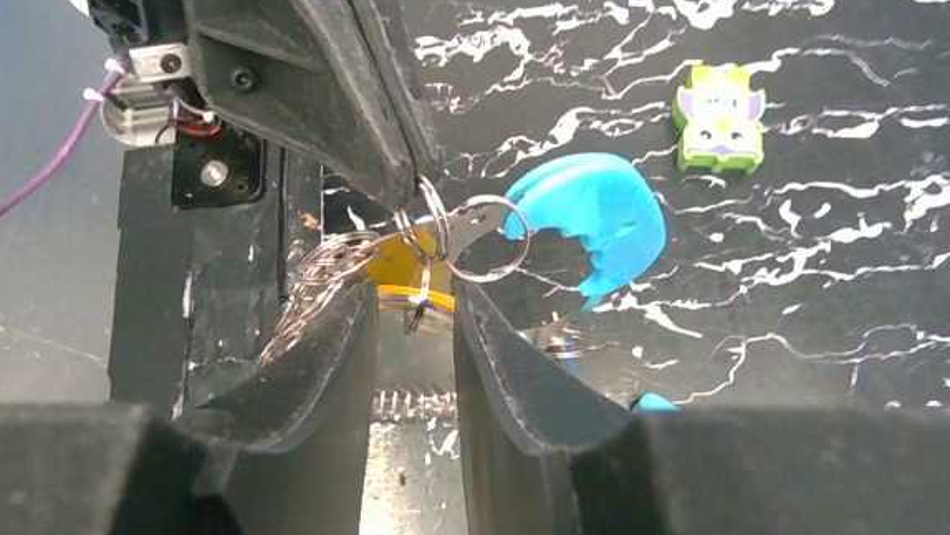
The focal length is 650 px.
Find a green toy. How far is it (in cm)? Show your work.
Location: (715, 110)
Edges: (717, 172), (720, 69)
Size in pixels = sqrt((720 - 717)**2 + (172 - 69)**2) = 103 px
True size ~ 7.1 cm
Depth = focal length * true size / size in pixels = 650 * 7.1 / 103 = 44.8 cm
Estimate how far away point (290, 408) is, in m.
0.077
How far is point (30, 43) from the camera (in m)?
0.554
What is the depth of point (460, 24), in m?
0.496
